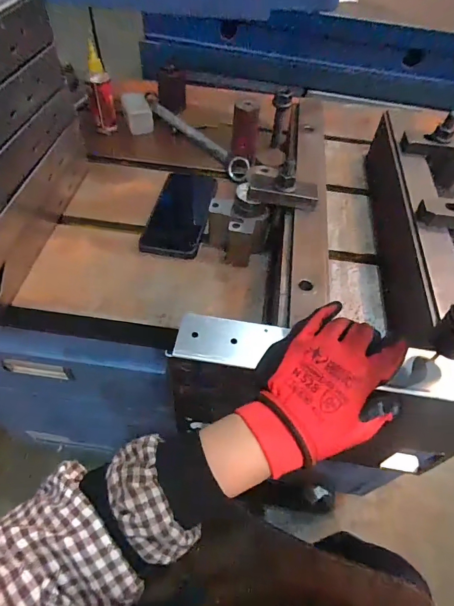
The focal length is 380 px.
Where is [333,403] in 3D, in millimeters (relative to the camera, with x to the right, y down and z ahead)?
(76, 71, 267)

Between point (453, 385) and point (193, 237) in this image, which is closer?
point (453, 385)

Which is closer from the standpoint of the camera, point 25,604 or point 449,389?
point 25,604

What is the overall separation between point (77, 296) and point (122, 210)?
0.174 m

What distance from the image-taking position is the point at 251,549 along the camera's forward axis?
51.1cm

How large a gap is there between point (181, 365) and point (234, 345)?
5.1 cm

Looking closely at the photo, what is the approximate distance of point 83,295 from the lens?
1.471 feet

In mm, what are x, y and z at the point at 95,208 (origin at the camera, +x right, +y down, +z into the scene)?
(-193, -138, 551)

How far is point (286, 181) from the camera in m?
0.425

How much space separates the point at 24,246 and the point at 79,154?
18.4 centimetres

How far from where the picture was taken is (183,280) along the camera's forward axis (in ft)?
1.552

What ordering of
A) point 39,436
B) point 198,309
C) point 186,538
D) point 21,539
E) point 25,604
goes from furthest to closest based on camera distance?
1. point 39,436
2. point 198,309
3. point 186,538
4. point 21,539
5. point 25,604

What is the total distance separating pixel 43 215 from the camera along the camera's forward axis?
49.0cm

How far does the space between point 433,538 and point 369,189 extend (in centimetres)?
94.8

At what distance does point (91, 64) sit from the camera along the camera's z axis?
1.976 feet

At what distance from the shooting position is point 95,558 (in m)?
0.231

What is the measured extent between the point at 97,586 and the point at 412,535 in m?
1.064

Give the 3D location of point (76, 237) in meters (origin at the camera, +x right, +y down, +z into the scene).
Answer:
(-0.204, -0.088, 0.510)

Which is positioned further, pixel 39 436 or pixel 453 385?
pixel 39 436

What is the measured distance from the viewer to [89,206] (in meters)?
0.552

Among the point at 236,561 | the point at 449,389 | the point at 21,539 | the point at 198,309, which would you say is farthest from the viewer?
the point at 236,561

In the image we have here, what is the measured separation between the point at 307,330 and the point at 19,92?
15.53 inches

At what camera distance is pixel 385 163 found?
0.569 m
